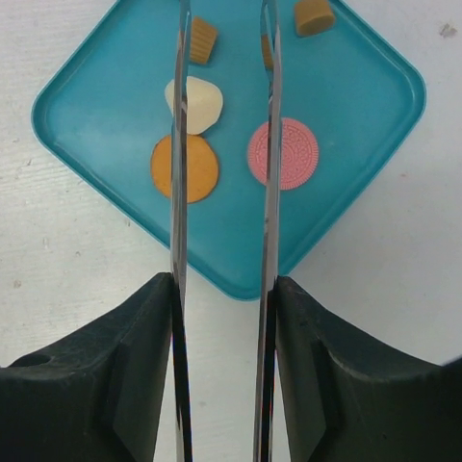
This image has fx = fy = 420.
the pink round at 299,144 distance from fingertips - 14.1 centimetres
the orange round at 203,163 camera range - 25.6 centimetres
required lateral move for the teal plate at 353,86 - right
the orange round at 203,163 left/right of gripper - left
the teal plate at 353,86 range from camera - 26.6 centimetres
